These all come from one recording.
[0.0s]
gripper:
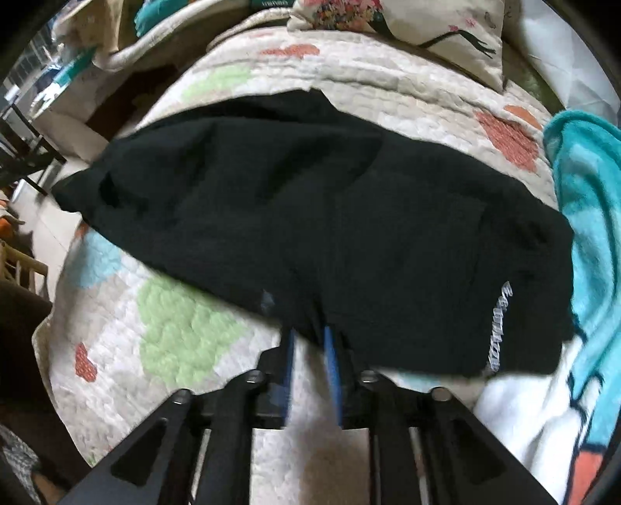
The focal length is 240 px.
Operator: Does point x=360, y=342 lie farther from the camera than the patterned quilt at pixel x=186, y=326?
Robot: no
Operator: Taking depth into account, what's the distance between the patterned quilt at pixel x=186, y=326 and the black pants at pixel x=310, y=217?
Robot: 113 mm
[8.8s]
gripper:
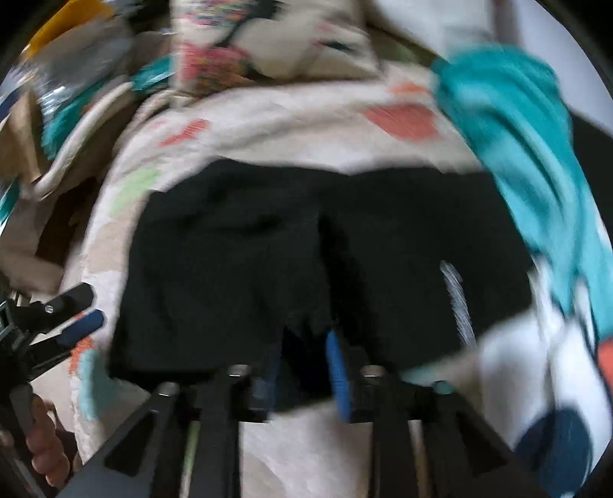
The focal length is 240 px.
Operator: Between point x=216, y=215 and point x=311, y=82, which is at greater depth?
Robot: point x=311, y=82
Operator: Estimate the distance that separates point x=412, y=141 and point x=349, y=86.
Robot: 153 mm
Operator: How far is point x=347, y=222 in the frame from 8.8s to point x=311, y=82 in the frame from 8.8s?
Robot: 283 mm
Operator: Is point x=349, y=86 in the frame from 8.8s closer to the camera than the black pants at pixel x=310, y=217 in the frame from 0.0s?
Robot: no
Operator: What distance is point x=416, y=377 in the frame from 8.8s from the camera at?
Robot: 129 mm
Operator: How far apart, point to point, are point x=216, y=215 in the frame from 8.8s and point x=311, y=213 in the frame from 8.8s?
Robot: 81 mm
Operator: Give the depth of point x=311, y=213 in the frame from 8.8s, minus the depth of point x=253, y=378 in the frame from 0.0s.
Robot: 98 mm
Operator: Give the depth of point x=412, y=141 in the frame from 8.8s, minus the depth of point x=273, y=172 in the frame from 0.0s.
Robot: 61 mm
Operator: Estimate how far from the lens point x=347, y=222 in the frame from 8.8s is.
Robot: 166 mm
